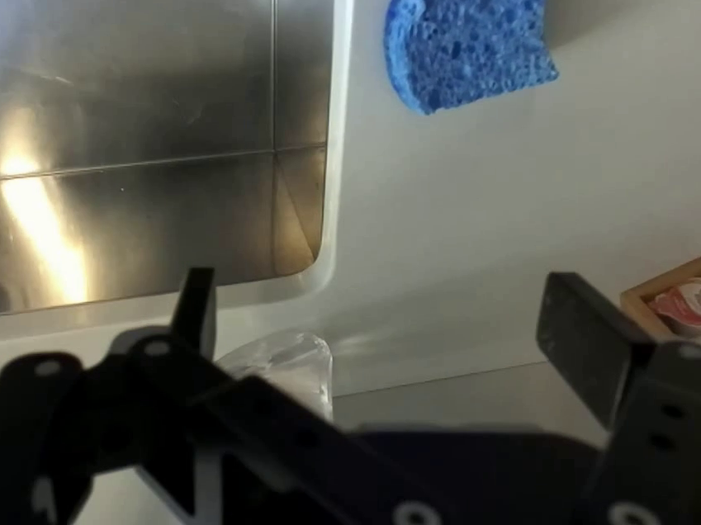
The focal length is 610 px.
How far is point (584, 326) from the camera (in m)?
0.14
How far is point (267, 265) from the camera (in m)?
0.39
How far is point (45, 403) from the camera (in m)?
0.10
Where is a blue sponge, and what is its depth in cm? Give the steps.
Pixel: (466, 14)
Edges: (386, 22), (542, 22)
Size in pixels = 542 − 386 = 156 px
Physical size ≈ 6.2 cm
Depth = focal length × physical size ÷ size in pixels = 610 × 6.2 ÷ 156 = 24.2 cm
